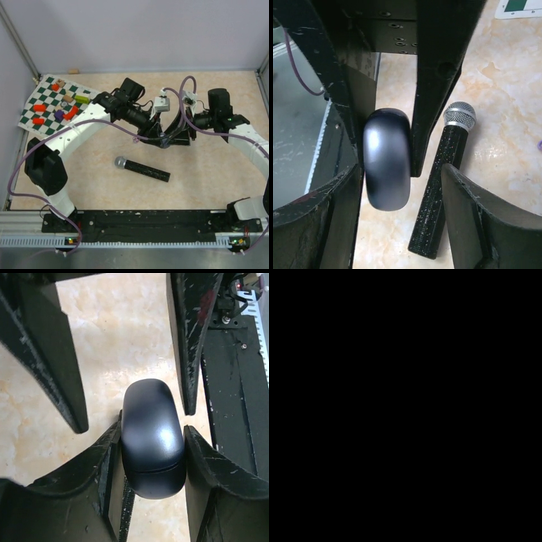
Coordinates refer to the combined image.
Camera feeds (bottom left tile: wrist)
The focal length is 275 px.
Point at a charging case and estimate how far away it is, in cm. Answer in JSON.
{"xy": [153, 441], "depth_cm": 10.8}
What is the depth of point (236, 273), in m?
0.412
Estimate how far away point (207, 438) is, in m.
0.403
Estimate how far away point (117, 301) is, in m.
0.394
